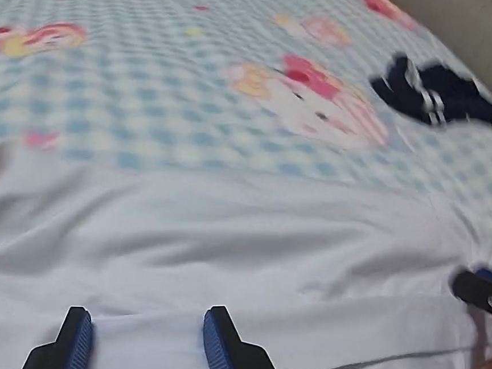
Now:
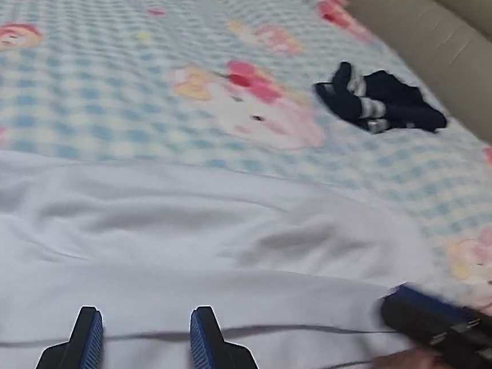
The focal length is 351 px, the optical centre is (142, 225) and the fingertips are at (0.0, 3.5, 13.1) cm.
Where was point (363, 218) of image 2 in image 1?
[435, 223]
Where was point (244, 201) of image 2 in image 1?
[326, 214]
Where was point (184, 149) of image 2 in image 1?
[253, 152]
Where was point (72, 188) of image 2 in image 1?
[139, 200]
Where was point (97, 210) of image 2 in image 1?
[170, 226]
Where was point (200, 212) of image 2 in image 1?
[282, 229]
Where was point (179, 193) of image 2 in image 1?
[257, 205]
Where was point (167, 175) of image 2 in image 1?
[242, 185]
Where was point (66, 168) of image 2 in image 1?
[129, 177]
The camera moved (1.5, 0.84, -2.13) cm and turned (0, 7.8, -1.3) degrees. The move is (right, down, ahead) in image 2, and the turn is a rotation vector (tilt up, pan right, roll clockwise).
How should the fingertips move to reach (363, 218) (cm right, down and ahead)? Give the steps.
In image 1: (435, 223)
Lens distortion: too large to triangulate
Estimated depth ≈ 21.1 cm
Right of the camera ≈ 15.5 cm
Down from the camera ≈ -0.5 cm
From the fingertips = (right, down, depth) - fingertips = (15.5, -0.5, 21.1) - (0.0, 3.5, 13.1) = (15.5, -4.0, 8.0) cm
Is that point where the fingertips would close? no
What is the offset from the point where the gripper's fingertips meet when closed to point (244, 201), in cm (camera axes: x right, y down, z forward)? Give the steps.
In image 1: (326, 214)
Lens distortion: too large to triangulate
Estimated depth ≈ 18.5 cm
Right of the camera = (x - centre x) * depth / focal length = (244 - 142) * 18.5 / 351 = 5.4 cm
Down from the camera = (y - centre y) * depth / focal length = (201 - 225) * 18.5 / 351 = -1.3 cm
From the fingertips = (right, down, depth) - fingertips = (5.4, -1.3, 18.5) - (0.0, 3.5, 13.1) = (5.4, -4.8, 5.4) cm
Is that point where the fingertips would close? no
